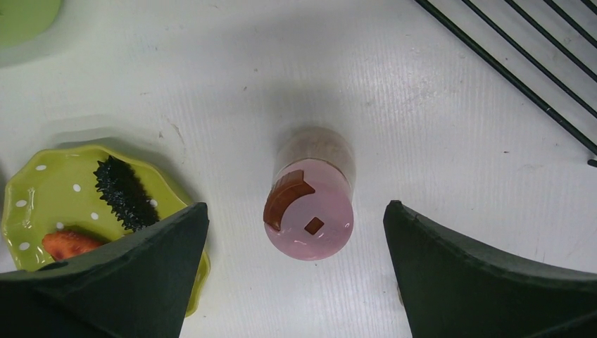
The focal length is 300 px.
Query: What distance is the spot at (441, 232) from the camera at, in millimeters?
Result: 102 mm
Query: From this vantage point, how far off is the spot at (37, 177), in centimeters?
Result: 26.7 cm
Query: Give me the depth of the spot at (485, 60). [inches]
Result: 8.5 in
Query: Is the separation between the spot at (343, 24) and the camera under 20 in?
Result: Yes
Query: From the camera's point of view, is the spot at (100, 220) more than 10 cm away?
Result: Yes
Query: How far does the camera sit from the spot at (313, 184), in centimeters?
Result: 15.0 cm
